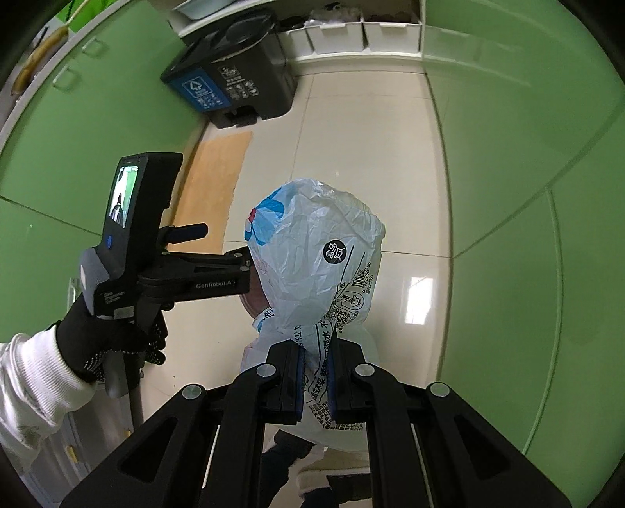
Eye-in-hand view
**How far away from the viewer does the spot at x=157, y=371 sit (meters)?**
0.716 meters

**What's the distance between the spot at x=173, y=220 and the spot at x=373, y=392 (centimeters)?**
95.2 centimeters

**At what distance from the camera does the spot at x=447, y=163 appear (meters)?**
0.525 meters

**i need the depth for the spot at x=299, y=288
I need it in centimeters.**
9.6 centimeters

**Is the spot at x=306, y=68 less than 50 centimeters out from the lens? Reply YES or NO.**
NO

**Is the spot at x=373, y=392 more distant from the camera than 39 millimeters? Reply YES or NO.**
YES

